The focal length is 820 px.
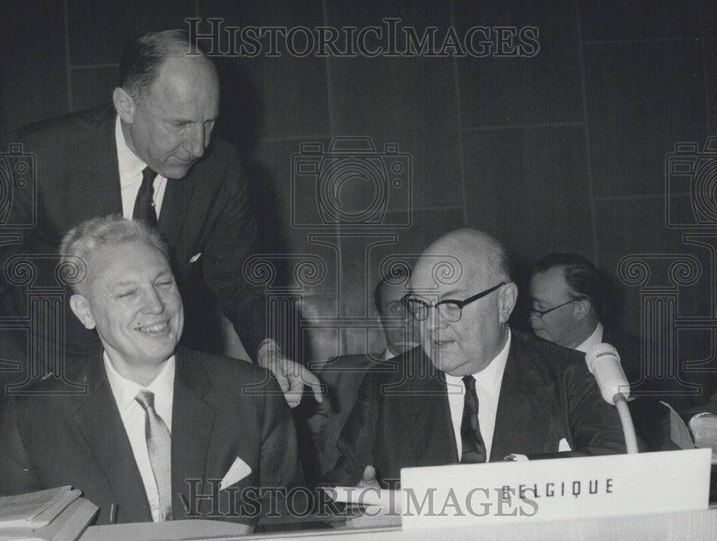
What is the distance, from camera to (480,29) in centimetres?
196

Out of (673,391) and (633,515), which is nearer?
(633,515)

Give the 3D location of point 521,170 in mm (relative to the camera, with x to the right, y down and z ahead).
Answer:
(392, -239, 1974)

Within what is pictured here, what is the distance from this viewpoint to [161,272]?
175cm

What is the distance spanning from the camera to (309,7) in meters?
1.91

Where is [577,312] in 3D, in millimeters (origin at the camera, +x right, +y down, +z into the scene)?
(530, 102, 1986)

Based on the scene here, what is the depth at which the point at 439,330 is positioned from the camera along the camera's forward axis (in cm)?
188

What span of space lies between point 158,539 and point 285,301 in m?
0.57

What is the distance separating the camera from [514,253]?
194 centimetres

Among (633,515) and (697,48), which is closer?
(633,515)

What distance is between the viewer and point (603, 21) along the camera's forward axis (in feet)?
6.60

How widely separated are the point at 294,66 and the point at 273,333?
62cm

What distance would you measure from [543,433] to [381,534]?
18.0 inches

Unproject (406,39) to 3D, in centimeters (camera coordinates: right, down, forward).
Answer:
(11, -54, 194)

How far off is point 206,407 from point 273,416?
0.49ft

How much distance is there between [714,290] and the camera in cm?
205

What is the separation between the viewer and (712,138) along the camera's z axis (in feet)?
6.70

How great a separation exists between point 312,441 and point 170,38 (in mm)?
957

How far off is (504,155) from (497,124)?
0.25ft

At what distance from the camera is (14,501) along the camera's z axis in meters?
1.68
